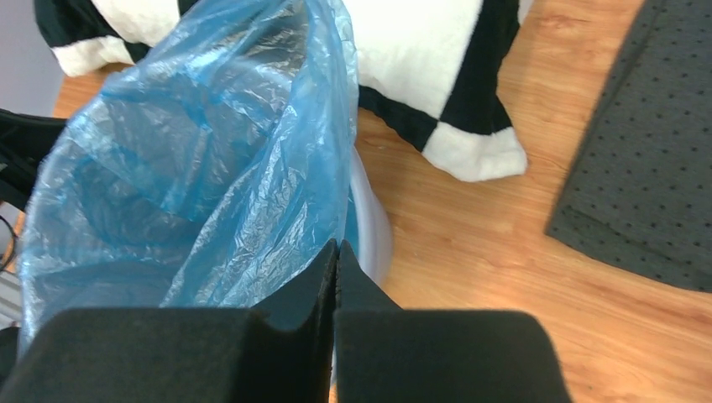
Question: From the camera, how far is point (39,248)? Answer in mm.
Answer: It's roughly 246 millimeters from the lens.

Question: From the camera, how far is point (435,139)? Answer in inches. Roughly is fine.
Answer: 15 inches from the camera.

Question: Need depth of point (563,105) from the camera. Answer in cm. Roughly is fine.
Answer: It's 42 centimeters away.

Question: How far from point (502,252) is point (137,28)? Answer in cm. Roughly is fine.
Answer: The distance is about 51 centimeters.

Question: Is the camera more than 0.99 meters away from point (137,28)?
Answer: no

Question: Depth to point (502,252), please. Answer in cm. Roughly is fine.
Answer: Approximately 42 centimeters.

